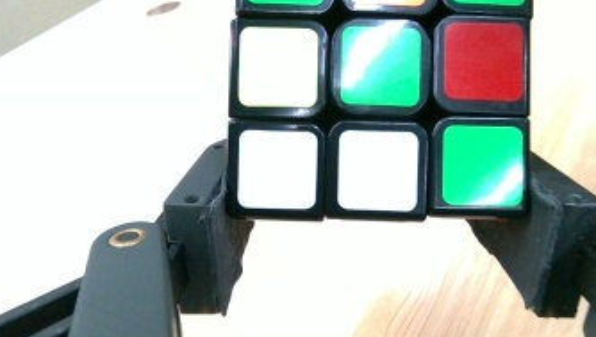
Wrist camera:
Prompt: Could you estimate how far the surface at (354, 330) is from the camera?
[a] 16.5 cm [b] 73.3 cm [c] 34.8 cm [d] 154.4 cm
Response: a

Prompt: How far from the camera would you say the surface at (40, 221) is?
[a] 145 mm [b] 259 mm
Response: b

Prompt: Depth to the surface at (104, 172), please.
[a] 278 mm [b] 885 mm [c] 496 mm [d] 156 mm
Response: a

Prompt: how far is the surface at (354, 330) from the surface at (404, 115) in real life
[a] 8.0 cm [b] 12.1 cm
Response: b

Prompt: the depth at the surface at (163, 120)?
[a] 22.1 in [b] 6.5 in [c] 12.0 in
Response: c

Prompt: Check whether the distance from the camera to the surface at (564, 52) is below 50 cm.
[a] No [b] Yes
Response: b

